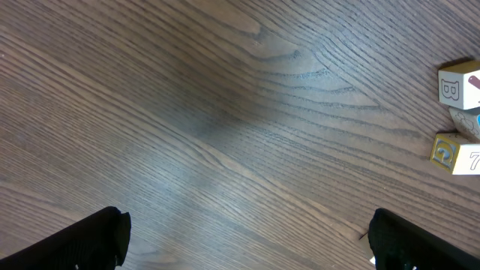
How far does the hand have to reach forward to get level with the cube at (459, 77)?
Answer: 12.3 cm
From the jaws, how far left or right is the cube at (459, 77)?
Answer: right 17.5 cm
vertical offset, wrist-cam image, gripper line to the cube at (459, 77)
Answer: up 2.9 cm
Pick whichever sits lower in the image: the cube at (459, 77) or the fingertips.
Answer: the fingertips
